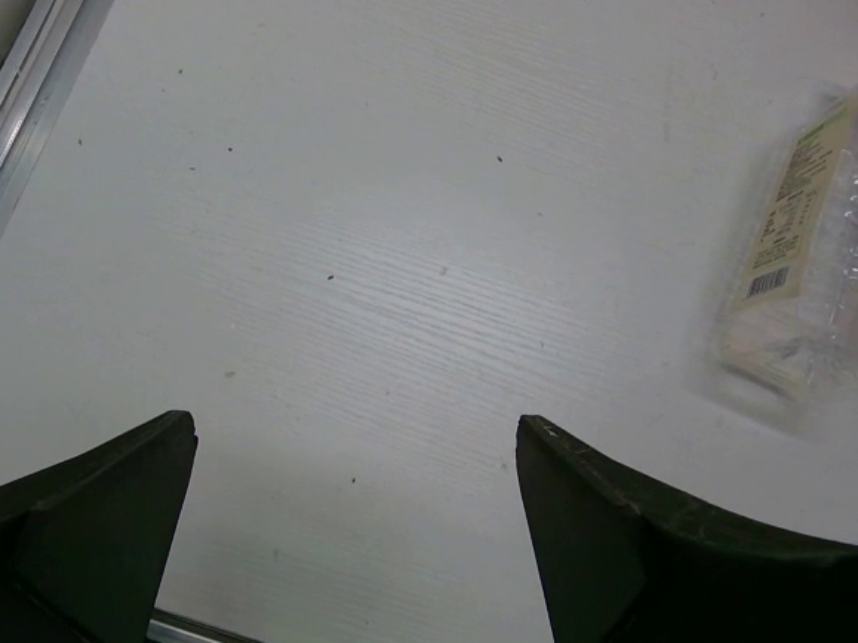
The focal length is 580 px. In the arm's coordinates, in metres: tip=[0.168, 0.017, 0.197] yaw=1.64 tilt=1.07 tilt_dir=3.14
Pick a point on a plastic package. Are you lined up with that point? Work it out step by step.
Plastic package: pixel (796, 260)
Where the gripper would land, going straight down: (323, 450)
Gap right in the image ≈ 0.259 m
Gap up in the image ≈ 0.104 m
Image right, in the arm's axes = (cos(yaw), sin(yaw)) = (cos(1.64), sin(1.64)) = (-0.069, 0.998)
Image up, in the arm's axes = (-sin(yaw), cos(yaw)) = (-0.998, -0.069)
Move = gap right × image right + gap up × image up = 0.259 × (-0.069, 0.998) + 0.104 × (-0.998, -0.069) = (-0.122, 0.251) m
Goal = tip + move = (0.168, 0.017) + (-0.122, 0.251) = (0.046, 0.268) m
Length of the move = √((-0.122)² + 0.251²) = 0.279 m
Lined up (within 0.02 m)? 0.279 ≥ 0.02, so no
